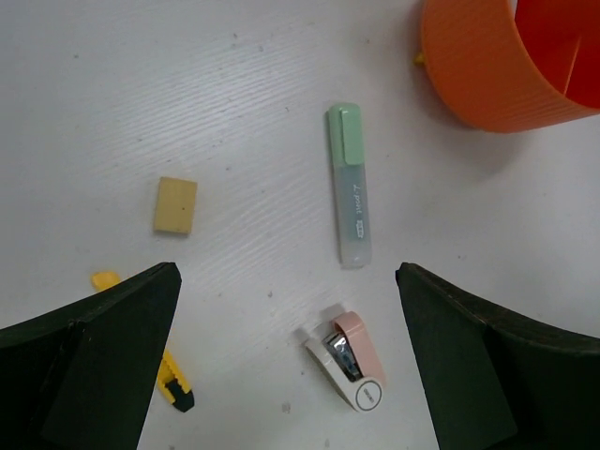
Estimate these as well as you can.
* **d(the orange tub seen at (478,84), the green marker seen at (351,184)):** 10.9cm.
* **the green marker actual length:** 12.0cm.
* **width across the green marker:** 2.4cm.
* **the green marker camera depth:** 26.3cm.
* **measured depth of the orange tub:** 24.7cm.
